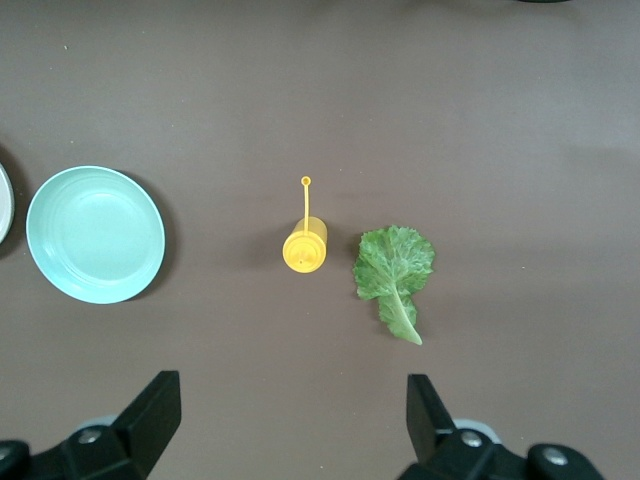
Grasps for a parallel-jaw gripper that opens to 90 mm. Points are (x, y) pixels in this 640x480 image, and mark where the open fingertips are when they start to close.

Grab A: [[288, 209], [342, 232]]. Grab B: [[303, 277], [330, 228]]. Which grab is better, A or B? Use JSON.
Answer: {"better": "B", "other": "slips"}

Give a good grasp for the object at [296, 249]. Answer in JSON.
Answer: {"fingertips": [[279, 235], [334, 255]]}

